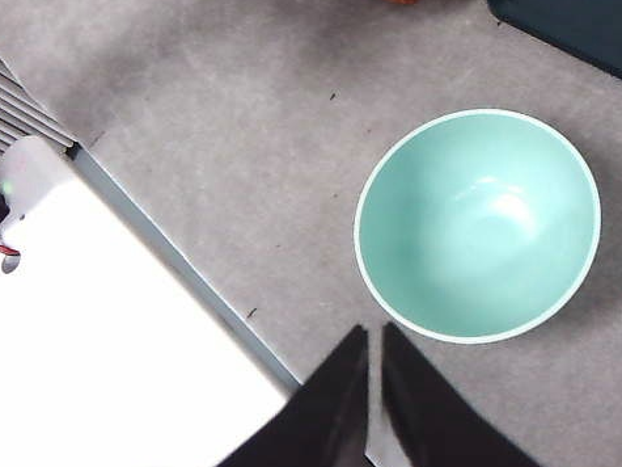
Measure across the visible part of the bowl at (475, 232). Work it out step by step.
Physical size ≈ 11.6 cm
Edges: (355, 226), (599, 226)
Apparent size = 599 - 355 = 244 px
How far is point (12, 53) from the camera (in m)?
0.58
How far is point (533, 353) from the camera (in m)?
0.31
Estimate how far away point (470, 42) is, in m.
0.39
